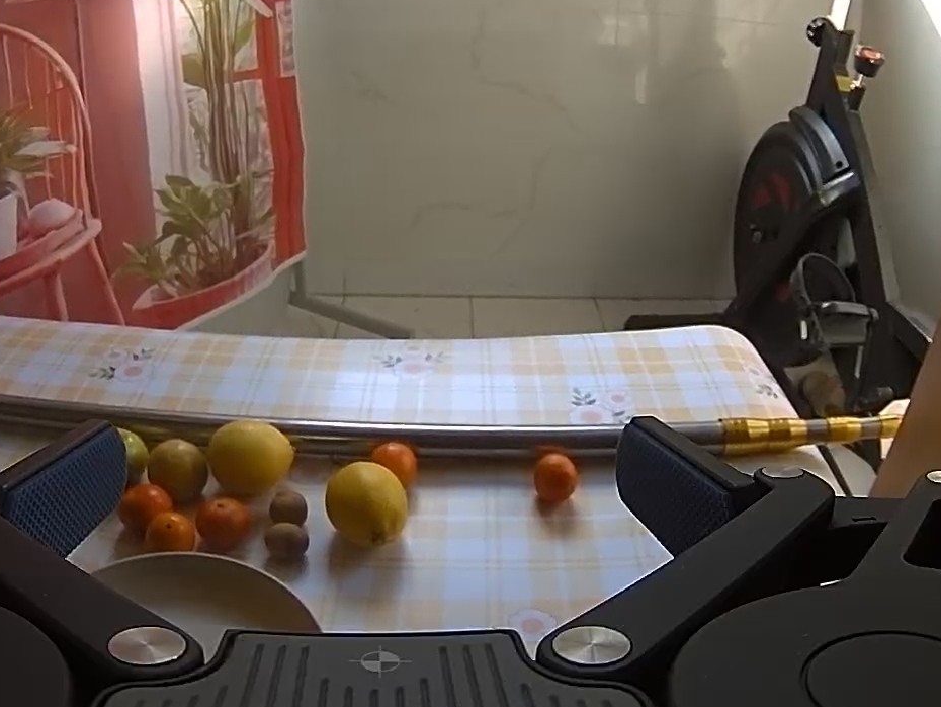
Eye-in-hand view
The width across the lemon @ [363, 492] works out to 6 centimetres.
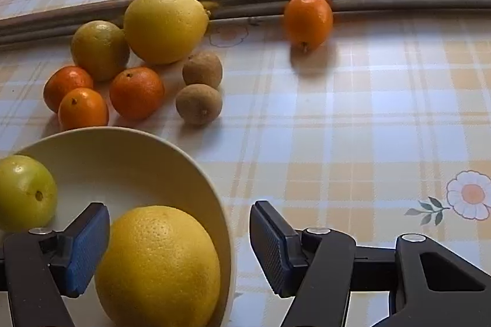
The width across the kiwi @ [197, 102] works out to 3 centimetres.
